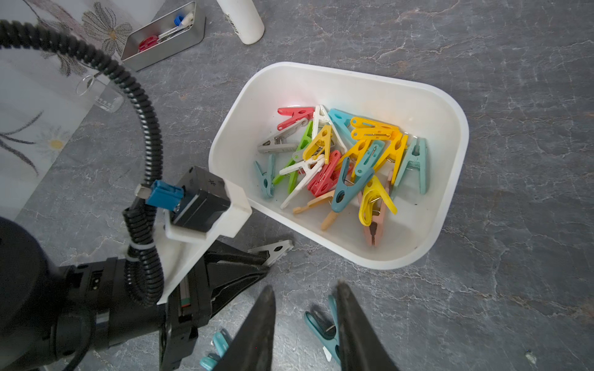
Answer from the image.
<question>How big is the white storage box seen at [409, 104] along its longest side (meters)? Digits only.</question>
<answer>0.245</answer>
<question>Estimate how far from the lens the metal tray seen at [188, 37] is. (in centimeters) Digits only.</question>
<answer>44.4</answer>
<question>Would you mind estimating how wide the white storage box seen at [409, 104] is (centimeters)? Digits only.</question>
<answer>16.3</answer>
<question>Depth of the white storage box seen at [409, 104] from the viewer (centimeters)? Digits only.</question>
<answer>21.4</answer>
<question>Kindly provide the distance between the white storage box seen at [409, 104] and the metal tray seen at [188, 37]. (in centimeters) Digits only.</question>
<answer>46.8</answer>
